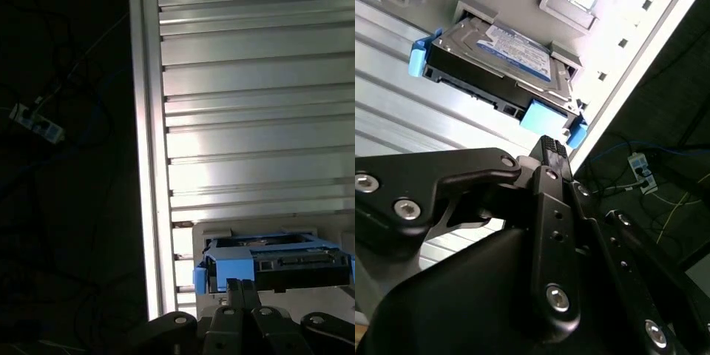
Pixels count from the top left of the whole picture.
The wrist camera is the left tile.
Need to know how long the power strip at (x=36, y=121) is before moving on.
Lengthwise, the power strip at (x=36, y=121) comes in at around 24.9 cm.
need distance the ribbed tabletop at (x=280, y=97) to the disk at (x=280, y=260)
Taking depth into account, the ribbed tabletop at (x=280, y=97) and the disk at (x=280, y=260) are 23.1 cm apart.
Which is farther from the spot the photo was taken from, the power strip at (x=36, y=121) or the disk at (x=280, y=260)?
Depth comparison of the power strip at (x=36, y=121) and the disk at (x=280, y=260): the farther is the power strip.
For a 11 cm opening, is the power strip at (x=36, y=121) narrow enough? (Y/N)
Y.
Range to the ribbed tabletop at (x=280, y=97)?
The estimated depth of the ribbed tabletop at (x=280, y=97) from the camera is 36.8 cm.
